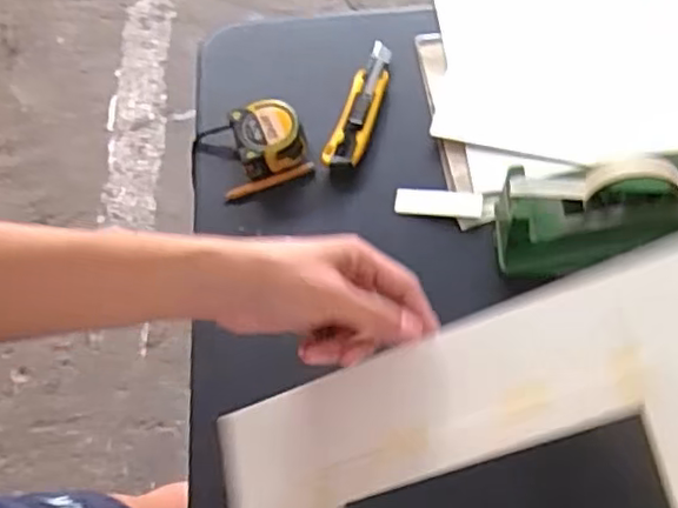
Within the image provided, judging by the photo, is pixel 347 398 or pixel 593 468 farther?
pixel 593 468

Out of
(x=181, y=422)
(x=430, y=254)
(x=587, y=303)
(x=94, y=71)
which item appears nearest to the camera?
(x=587, y=303)

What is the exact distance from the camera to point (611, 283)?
42.3cm

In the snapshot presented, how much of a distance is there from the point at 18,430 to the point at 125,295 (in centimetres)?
110.7

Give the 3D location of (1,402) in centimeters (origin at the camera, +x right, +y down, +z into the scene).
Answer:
(-59.5, 27.0, 145.3)

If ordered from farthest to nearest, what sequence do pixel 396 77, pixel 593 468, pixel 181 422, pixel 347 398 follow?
pixel 181 422, pixel 396 77, pixel 593 468, pixel 347 398

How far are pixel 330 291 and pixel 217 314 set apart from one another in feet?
0.225

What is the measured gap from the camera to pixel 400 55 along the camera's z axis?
0.806 m

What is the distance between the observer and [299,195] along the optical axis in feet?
2.444

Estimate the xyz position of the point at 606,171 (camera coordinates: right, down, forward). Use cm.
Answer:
(23.0, -7.2, 61.0)

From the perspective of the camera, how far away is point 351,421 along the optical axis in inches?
19.10

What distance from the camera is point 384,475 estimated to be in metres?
0.460

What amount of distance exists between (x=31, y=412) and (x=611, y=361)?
4.184 ft

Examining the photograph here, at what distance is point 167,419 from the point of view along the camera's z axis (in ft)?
4.643

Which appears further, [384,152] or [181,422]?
[181,422]

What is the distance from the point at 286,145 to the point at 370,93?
10.9 cm

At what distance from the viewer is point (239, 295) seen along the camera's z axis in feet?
1.499

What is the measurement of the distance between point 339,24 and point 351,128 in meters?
0.150

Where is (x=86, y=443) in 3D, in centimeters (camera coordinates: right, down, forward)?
(-43.4, 33.6, 139.3)

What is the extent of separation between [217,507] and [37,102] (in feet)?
4.758

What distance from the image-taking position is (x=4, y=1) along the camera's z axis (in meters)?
1.966

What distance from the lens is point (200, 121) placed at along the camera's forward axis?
0.792 metres

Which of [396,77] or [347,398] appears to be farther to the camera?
[396,77]
